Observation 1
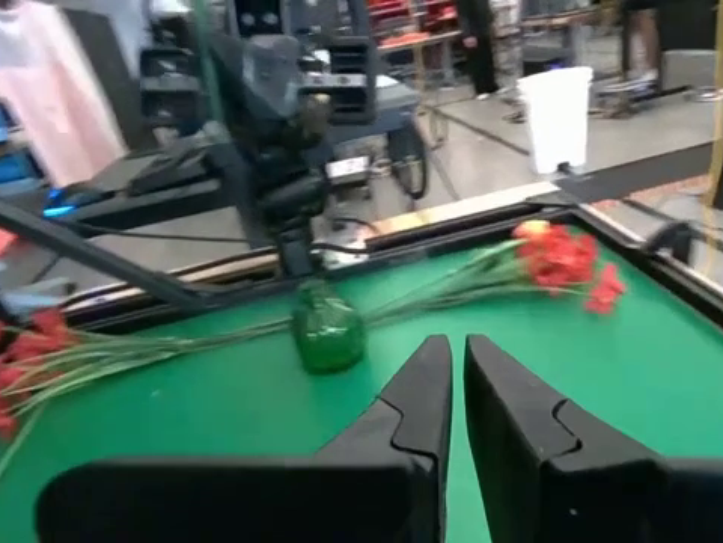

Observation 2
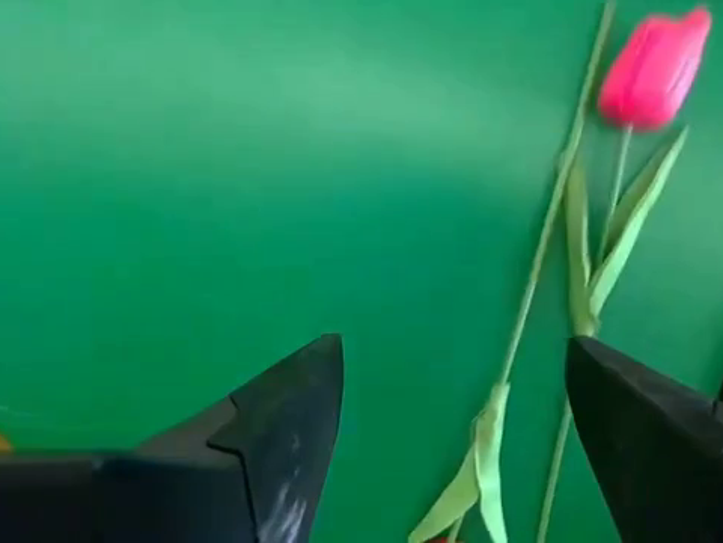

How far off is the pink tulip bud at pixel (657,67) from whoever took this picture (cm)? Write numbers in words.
twenty centimetres
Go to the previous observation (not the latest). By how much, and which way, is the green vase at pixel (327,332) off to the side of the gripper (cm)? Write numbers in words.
nine centimetres left
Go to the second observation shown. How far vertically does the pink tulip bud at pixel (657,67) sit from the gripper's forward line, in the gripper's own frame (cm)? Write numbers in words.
seven centimetres up
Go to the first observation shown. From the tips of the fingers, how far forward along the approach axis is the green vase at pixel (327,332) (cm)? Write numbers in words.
thirty-one centimetres
